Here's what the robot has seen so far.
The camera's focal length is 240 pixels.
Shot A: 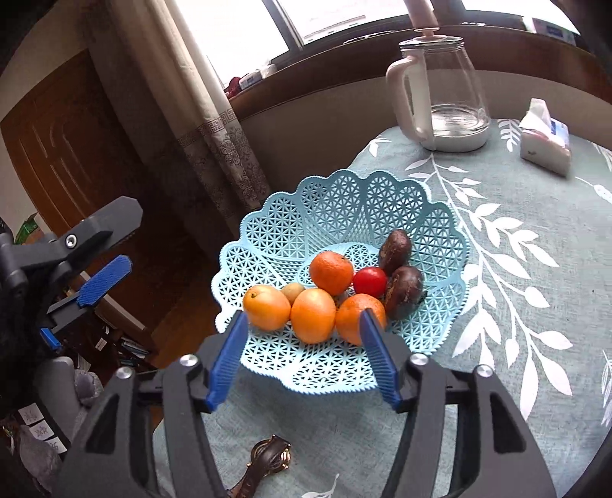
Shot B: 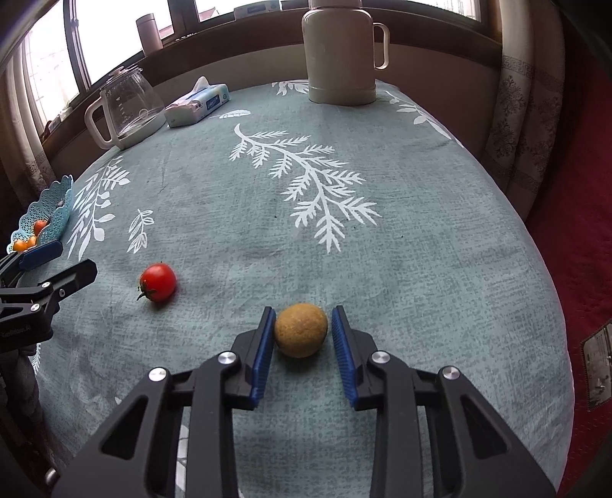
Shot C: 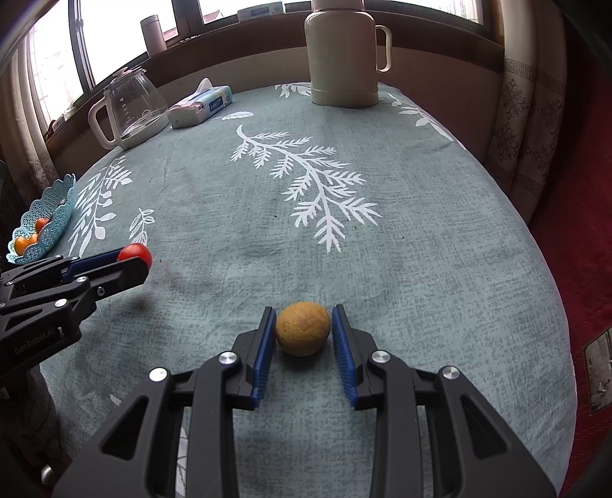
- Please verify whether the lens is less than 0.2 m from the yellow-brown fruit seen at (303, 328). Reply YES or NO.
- YES
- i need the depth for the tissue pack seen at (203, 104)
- 0.368 m
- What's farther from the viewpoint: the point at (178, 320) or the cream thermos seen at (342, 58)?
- the cream thermos seen at (342, 58)
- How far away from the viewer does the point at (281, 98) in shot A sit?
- 0.665 m
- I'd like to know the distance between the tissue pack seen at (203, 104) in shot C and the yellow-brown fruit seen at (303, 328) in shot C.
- 0.468 m
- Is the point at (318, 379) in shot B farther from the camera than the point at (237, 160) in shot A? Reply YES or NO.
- NO
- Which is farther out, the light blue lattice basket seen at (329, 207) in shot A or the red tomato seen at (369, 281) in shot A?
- the light blue lattice basket
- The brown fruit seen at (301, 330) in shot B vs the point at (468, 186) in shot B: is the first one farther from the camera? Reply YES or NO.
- NO
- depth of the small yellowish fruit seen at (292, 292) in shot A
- 0.205 m
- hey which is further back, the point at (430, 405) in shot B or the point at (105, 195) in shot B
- the point at (105, 195) in shot B
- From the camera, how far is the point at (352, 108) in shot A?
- 0.571 m
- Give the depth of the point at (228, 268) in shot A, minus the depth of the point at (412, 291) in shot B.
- 0.089 m
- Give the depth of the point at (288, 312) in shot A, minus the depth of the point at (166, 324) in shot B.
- 0.053 m
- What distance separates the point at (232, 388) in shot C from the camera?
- 0.067 m
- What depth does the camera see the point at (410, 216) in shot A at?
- 0.209 m
